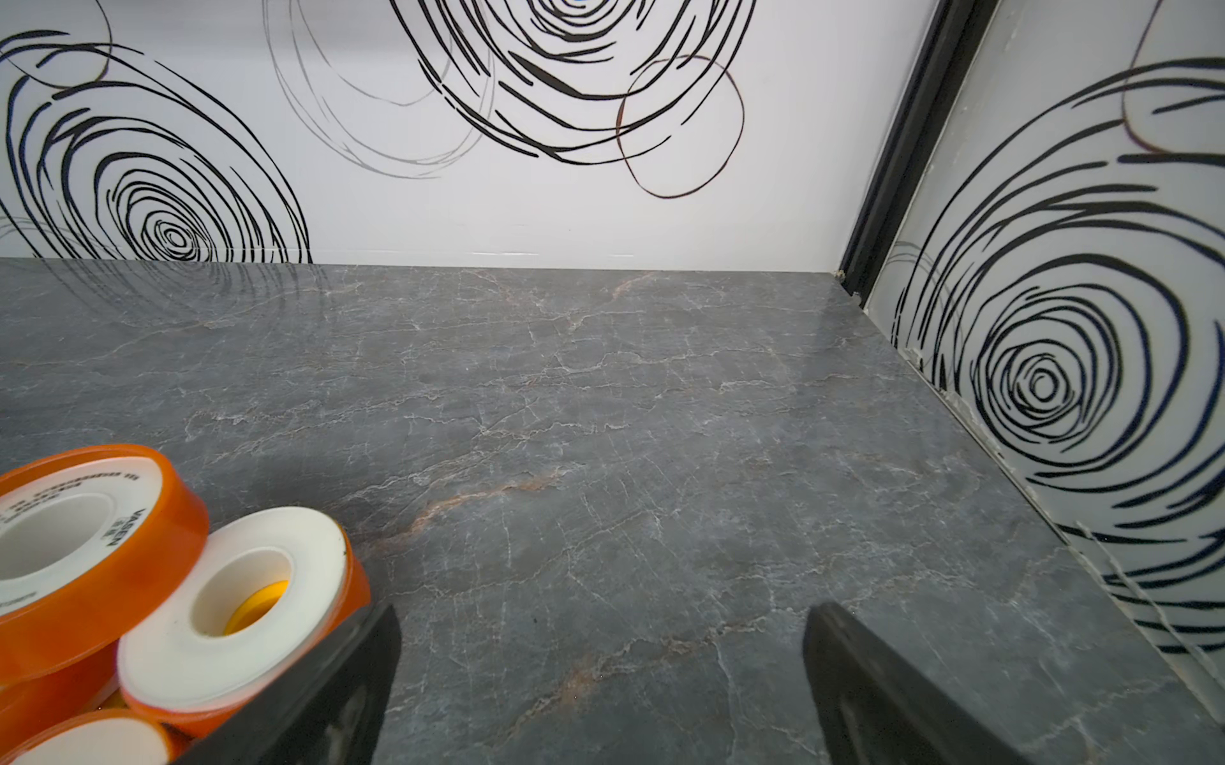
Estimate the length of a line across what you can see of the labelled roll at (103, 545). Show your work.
Real span: about 7.5 cm
Opposite edges: (103, 445), (103, 646)
Span in the image = 646 - 445 = 201 px
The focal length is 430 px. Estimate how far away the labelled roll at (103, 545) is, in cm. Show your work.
Depth = focal length * real span / span in the image = 430 * 7.5 / 201 = 16.0 cm
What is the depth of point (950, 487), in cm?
25.2
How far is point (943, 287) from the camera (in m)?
0.38
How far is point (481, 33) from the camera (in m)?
0.38
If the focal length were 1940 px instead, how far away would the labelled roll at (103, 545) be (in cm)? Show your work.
Depth = focal length * real span / span in the image = 1940 * 7.5 / 201 = 72.4 cm
